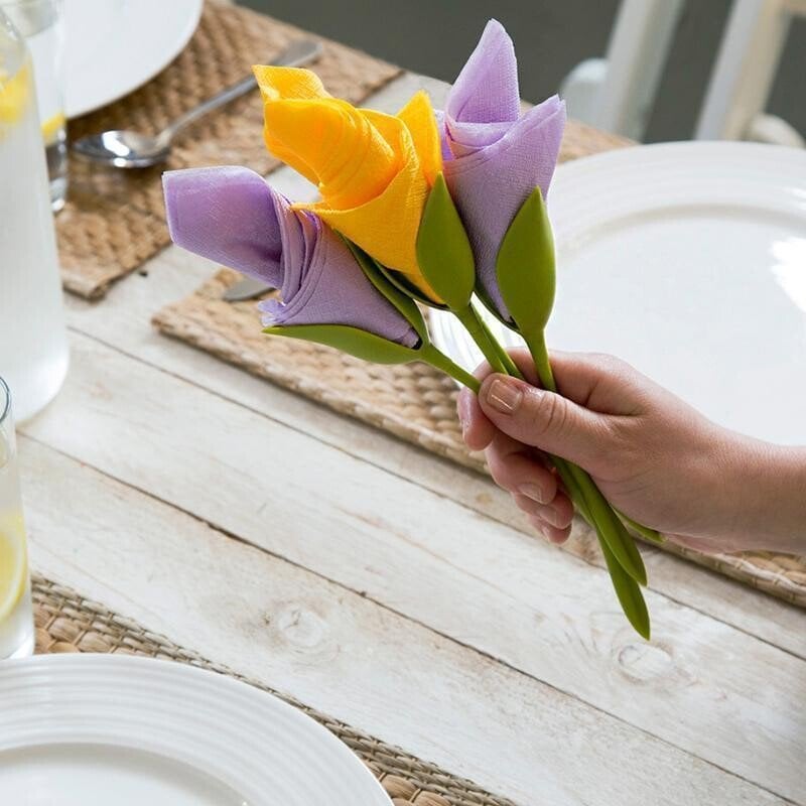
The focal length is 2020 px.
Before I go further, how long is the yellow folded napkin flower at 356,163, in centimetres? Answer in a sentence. At its longest, the yellow folded napkin flower at 356,163 measures roughly 10.4 cm.
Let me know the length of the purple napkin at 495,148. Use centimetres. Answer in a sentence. Lengthwise, the purple napkin at 495,148 comes in at around 10.7 cm.
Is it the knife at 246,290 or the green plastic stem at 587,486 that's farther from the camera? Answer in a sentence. Between the green plastic stem at 587,486 and the knife at 246,290, the one that lies farther from the camera is the knife.
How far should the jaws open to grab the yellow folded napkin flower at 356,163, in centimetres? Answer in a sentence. A grasp on the yellow folded napkin flower at 356,163 requires a jaw opening of about 6.2 cm.
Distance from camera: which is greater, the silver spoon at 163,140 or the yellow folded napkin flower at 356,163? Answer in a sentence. Comparing the yellow folded napkin flower at 356,163 and the silver spoon at 163,140, the more distant object is the silver spoon.
